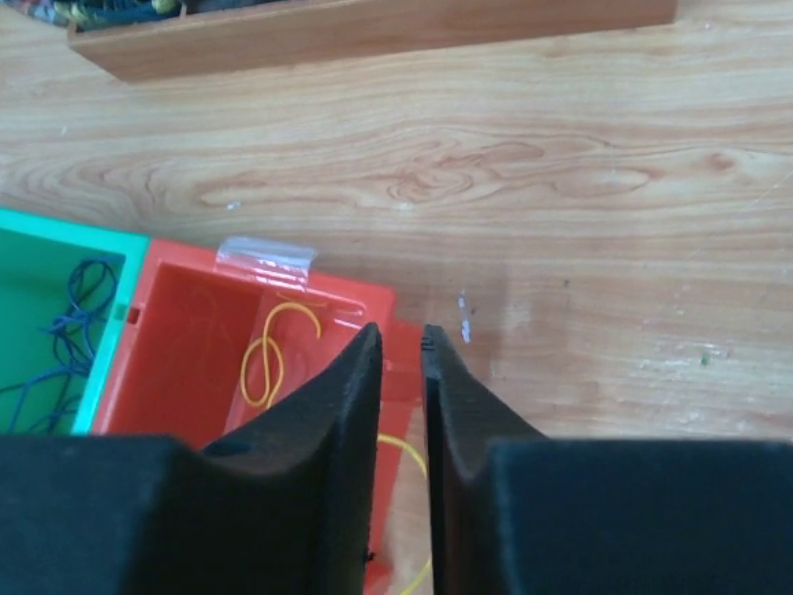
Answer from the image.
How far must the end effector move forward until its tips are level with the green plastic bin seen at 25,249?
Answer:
about 12.6 cm
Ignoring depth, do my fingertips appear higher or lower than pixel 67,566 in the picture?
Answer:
higher
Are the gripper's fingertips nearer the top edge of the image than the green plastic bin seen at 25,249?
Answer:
no
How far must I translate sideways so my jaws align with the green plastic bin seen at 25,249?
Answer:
left 21.1 cm
